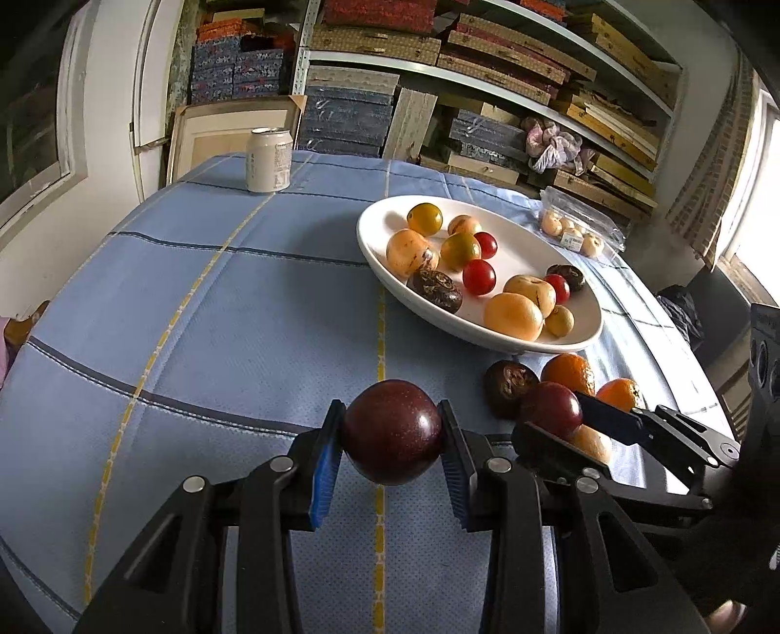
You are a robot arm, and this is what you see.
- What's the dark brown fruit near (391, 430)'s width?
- 3.5cm
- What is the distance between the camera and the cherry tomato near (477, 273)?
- 24.1cm
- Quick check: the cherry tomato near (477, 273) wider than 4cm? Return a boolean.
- false
